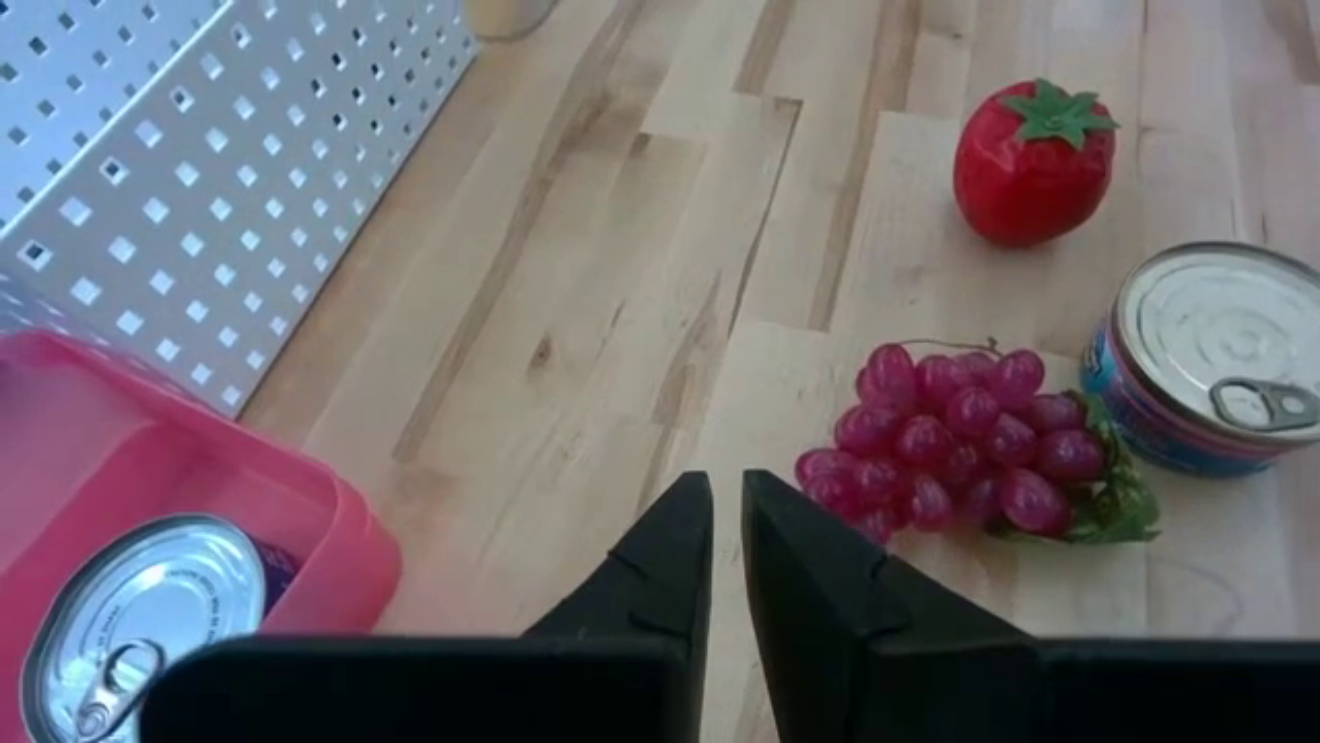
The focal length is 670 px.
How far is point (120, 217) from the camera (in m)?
0.24
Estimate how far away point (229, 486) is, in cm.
29.8
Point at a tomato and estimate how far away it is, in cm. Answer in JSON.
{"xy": [1034, 162], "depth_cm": 27.6}
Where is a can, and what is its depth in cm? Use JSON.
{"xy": [1203, 351], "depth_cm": 24.2}
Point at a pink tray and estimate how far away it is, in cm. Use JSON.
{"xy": [120, 455], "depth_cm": 31.1}
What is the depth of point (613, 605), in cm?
6.3
